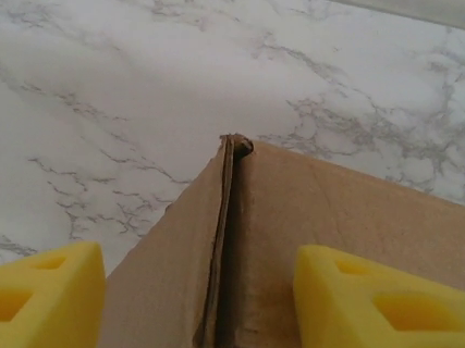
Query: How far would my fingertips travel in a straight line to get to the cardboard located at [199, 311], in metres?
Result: 0.013 metres
